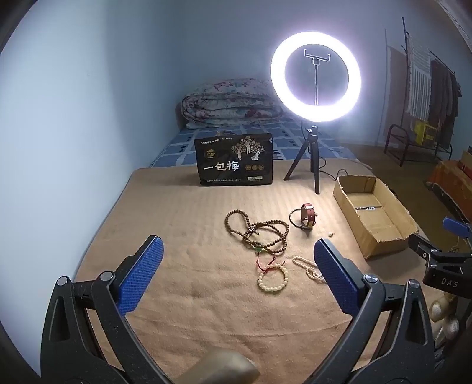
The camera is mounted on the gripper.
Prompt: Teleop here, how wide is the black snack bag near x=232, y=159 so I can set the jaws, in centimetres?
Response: Roughly 15.7 centimetres.

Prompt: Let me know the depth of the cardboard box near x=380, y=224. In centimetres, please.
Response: Estimated at 37.1 centimetres.

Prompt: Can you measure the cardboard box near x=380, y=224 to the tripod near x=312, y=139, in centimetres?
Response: Around 32.1 centimetres.

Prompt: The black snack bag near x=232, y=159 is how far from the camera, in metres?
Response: It's roughly 0.554 metres from the lens.

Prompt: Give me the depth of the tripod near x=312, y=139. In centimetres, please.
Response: 49.6 centimetres from the camera.

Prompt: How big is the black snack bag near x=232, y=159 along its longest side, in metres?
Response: Estimated 0.233 metres.

